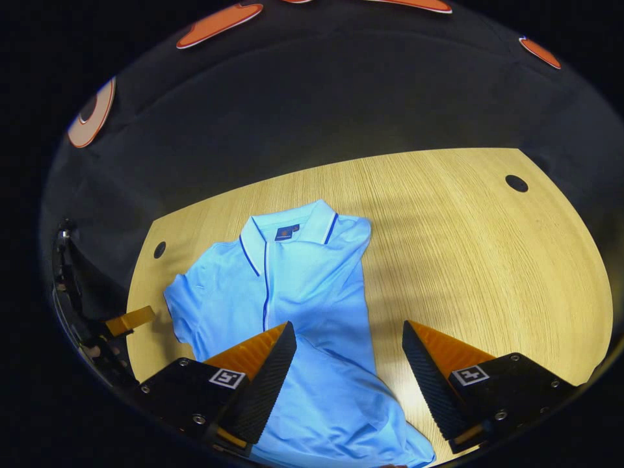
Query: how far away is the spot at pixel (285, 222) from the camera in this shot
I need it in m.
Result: 0.357 meters
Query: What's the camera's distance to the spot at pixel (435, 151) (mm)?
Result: 363 millimeters
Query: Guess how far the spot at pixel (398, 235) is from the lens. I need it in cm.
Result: 27.8 centimeters
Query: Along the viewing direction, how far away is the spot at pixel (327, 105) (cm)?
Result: 27.7 centimeters
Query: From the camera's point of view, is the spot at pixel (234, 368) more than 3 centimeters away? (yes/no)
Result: yes
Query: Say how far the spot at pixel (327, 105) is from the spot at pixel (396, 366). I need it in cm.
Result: 42.6 centimeters
